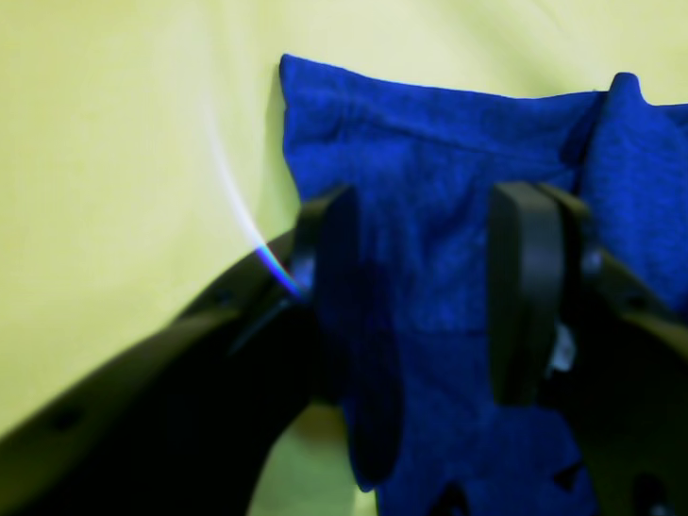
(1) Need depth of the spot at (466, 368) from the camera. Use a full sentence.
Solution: The distance between the lens and the spot at (466, 368) is 17.3 cm.
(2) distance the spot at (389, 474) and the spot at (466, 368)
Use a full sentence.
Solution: The distance of the spot at (389, 474) from the spot at (466, 368) is about 4.2 cm.
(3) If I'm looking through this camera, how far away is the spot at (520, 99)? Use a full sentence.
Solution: The z-distance from the camera to the spot at (520, 99) is 18.8 cm.
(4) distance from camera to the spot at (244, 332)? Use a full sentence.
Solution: The range from the camera to the spot at (244, 332) is 8.5 cm.
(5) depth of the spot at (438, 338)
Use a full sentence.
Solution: From the lens, the spot at (438, 338) is about 17.3 cm away.
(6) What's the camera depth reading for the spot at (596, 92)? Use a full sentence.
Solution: Seen from the camera, the spot at (596, 92) lies at a depth of 19.5 cm.
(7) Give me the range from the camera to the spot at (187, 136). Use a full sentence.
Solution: From the lens, the spot at (187, 136) is about 16.3 cm away.
